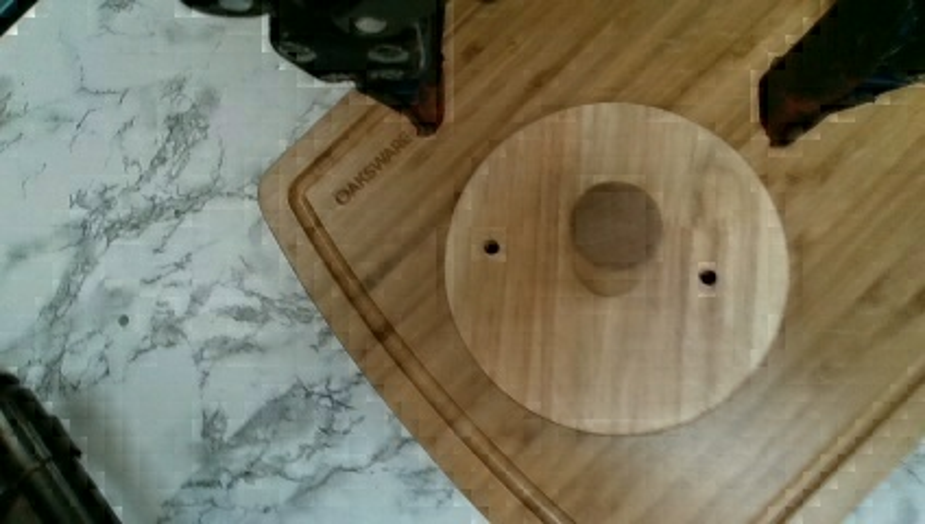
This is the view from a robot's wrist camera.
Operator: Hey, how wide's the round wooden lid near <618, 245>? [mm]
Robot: My estimate is 141 millimetres.
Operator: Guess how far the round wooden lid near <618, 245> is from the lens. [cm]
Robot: Somewhere near 21.9 centimetres.
